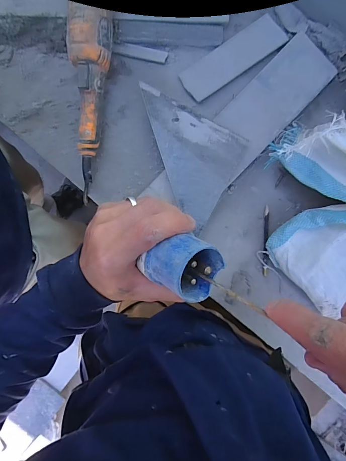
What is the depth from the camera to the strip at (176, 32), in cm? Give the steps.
Opposite edges: (116, 31), (223, 37)
True size across the line of sight ≈ 17.2 cm
Apparent size = sqrt((223 - 116)^2 + (37 - 31)^2) = 107 px
Focal length ≈ 300 px
Depth = focal length * true size / apparent size = 300 * 17.2 / 107 = 48.2 cm
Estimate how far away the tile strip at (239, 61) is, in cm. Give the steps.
Opposite edges: (186, 91), (279, 26)
True size across the line of sight ≈ 18.8 cm
Apparent size = sqrt((279 - 186)^2 + (91 - 26)^2) = 113 px
Depth = focal length * true size / apparent size = 300 * 18.8 / 113 = 49.9 cm
